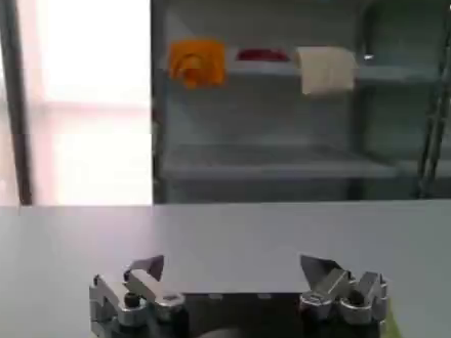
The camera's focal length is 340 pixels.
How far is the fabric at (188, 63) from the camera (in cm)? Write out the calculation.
Real size ≈ 17.6 cm
Edges: (169, 63), (223, 63)
Size in pixels = 223 - 169 = 54 px
Distance = focal length · real size / size in pixels = 340 · 17.6 / 54 = 110.8 cm
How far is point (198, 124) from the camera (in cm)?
152.1
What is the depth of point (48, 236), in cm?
49.6
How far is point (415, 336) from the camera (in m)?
0.313
